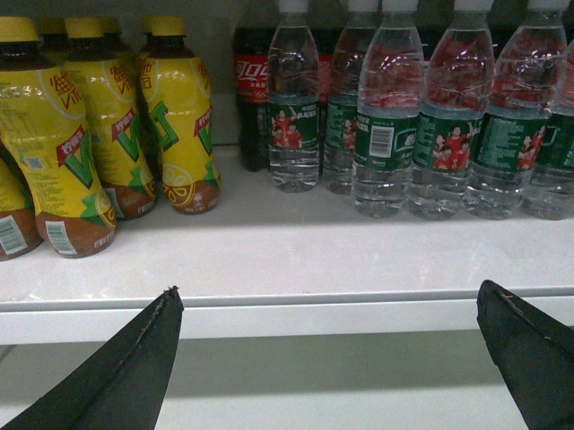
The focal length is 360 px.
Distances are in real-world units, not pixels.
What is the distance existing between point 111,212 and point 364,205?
26.7 centimetres

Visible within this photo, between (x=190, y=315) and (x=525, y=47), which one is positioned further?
(x=525, y=47)

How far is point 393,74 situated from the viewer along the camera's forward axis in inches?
13.41

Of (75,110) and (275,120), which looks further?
(275,120)

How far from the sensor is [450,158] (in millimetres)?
365

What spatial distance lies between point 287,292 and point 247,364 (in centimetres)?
27.4

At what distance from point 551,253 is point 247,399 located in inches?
15.87

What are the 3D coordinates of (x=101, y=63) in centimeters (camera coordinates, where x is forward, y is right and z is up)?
(33.4, -18.0, 15.1)

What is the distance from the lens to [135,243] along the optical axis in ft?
1.216

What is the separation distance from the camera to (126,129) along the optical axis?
0.365 metres

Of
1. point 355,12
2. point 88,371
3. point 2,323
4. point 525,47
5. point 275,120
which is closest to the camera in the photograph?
point 88,371

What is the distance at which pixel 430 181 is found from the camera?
1.263ft

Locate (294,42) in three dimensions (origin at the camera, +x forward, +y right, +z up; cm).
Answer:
(39.2, -0.1, 19.9)

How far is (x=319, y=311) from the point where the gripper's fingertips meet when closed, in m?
0.207

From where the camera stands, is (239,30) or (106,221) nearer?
(106,221)

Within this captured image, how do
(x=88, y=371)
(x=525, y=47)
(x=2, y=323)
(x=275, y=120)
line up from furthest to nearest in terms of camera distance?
(x=275, y=120) → (x=525, y=47) → (x=2, y=323) → (x=88, y=371)

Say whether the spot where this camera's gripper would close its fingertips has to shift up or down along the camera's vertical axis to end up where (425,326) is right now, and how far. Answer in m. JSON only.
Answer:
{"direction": "down", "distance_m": 0.066}

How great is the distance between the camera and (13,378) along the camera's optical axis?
47.8 centimetres

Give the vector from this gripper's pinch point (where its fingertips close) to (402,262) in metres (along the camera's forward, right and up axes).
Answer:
(0.244, 0.093, -0.015)

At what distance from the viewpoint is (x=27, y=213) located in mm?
342

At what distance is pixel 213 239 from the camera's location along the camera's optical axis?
14.90 inches

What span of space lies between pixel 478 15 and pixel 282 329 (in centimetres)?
32.8

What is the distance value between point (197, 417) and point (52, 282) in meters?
0.265

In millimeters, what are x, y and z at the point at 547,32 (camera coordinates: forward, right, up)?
(323, 227, 173)

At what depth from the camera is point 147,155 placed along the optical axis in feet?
1.360

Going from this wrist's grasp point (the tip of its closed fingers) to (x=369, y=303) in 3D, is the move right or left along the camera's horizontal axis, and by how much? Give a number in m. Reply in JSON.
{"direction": "right", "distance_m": 0.054}

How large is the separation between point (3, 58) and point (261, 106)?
10.35 inches
